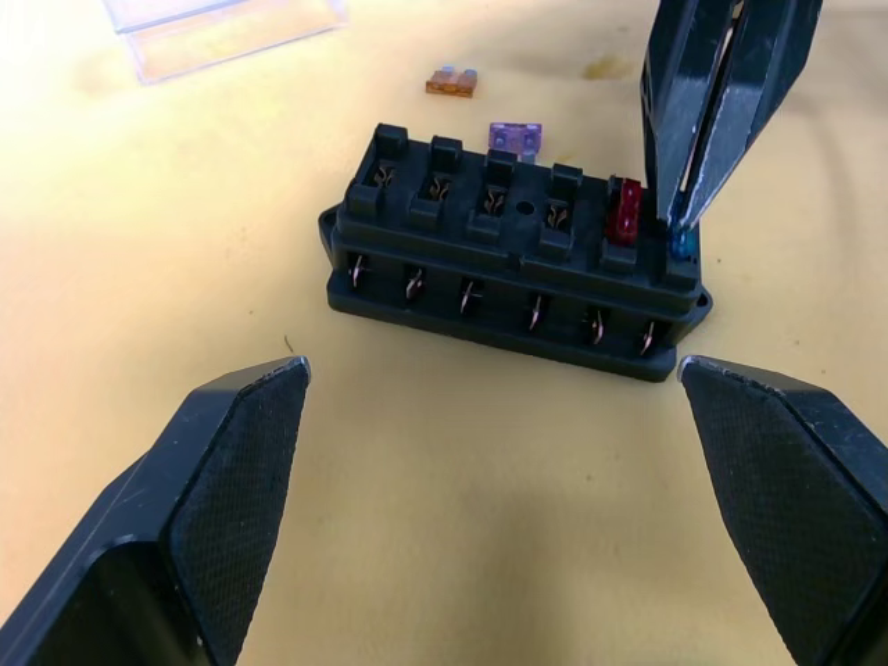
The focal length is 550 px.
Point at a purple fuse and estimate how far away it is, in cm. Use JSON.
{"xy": [515, 138], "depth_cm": 18.4}
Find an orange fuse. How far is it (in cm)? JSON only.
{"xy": [453, 83], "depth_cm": 20.2}
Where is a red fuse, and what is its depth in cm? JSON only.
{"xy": [627, 208], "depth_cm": 13.2}
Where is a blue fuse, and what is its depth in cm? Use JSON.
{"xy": [681, 244], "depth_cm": 12.7}
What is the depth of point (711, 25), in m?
0.117
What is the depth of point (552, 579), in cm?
11.2
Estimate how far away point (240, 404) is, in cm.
7.3
